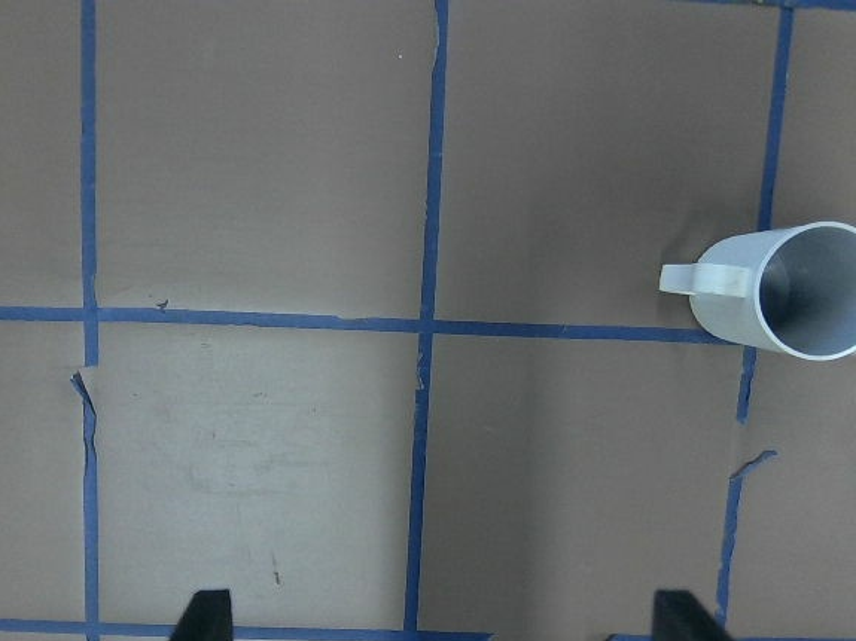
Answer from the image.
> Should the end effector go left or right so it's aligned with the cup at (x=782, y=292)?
right
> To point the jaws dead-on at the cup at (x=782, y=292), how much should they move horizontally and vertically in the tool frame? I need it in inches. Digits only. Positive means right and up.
(10.7, 2.7)
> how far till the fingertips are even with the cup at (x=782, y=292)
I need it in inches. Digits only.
13.8
